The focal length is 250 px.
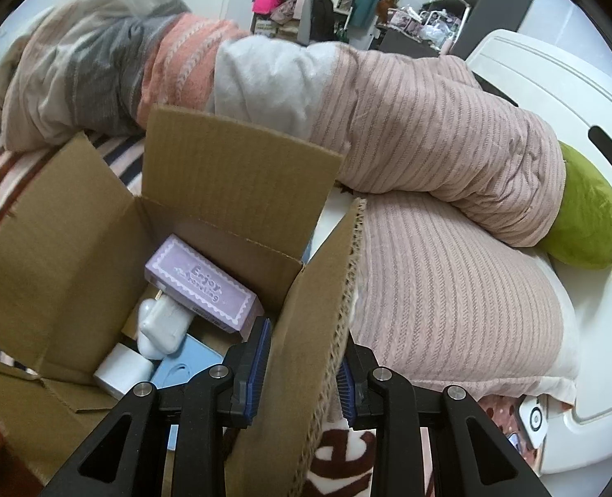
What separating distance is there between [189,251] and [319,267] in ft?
0.388

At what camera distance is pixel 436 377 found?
0.602 feet

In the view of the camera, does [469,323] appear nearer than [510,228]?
Yes

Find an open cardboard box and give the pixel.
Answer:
(70,243)

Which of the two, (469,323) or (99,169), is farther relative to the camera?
(469,323)

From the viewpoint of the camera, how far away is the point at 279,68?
0.766ft

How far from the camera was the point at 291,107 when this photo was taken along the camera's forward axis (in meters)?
0.252

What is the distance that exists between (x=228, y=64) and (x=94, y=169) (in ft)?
0.686

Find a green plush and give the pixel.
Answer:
(585, 227)

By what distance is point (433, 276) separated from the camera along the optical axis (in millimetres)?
221

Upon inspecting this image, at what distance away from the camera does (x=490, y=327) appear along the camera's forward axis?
0.185 m

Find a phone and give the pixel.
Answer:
(532, 418)

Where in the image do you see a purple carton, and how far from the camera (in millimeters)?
(204, 289), 180 millimeters

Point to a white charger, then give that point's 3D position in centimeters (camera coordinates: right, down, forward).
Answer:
[121, 369], at (-14.9, 9.7, 14.8)

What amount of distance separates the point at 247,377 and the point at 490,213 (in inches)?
14.95

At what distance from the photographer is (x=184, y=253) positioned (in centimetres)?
18.4

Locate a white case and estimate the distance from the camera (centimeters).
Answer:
[161, 326], 16.1 centimeters

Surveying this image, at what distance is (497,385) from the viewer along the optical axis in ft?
0.600

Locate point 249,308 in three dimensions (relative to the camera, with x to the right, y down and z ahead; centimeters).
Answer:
(-4.5, 4.8, 19.8)

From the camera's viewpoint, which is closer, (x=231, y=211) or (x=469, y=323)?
(x=231, y=211)

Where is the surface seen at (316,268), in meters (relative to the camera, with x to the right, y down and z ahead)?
(0.005, 0.010, 0.130)

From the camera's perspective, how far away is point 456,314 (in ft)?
0.632

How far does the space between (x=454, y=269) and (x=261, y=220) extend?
0.633ft
